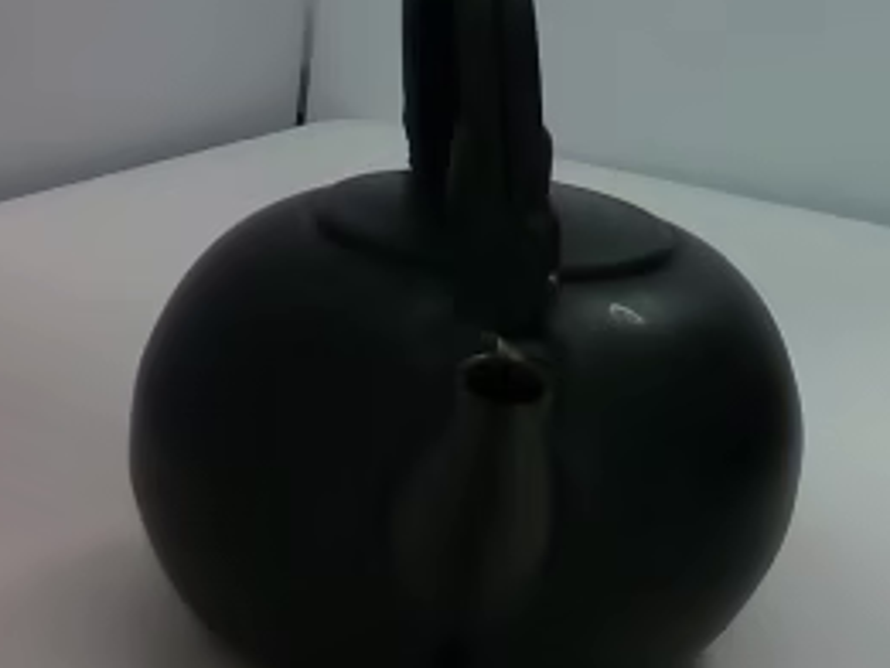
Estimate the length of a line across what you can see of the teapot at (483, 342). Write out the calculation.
Physical size ≈ 11.7 cm
Edge pixels: (270, 209), (784, 531)
Apparent size = √((784 − 270)² + (531 − 209)²) = 607 px
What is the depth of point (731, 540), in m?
0.39
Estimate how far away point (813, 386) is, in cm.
62.9
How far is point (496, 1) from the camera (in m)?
0.36
